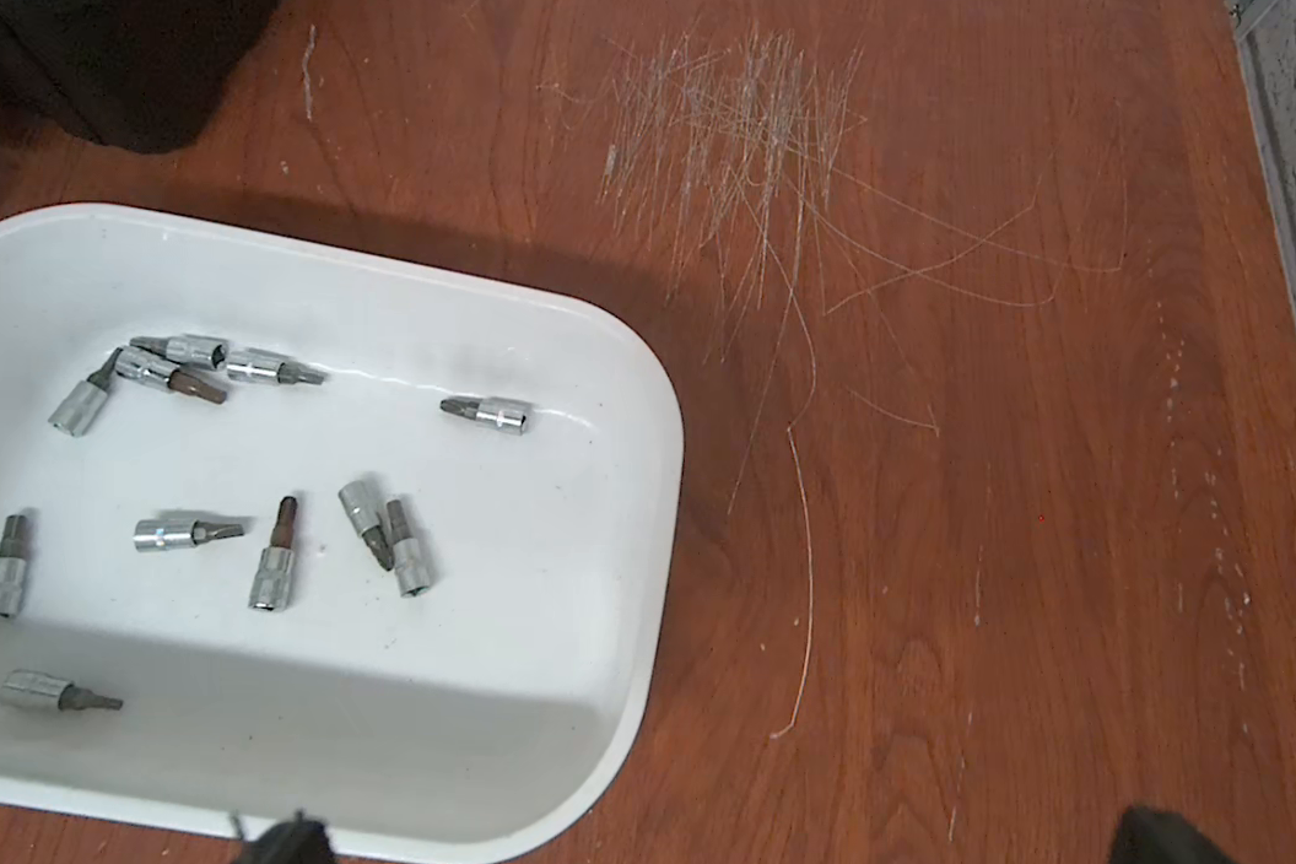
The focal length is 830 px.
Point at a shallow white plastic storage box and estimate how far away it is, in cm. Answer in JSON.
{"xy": [356, 759], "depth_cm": 27.6}
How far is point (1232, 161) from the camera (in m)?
0.446
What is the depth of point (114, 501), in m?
0.297
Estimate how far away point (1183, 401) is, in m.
0.386
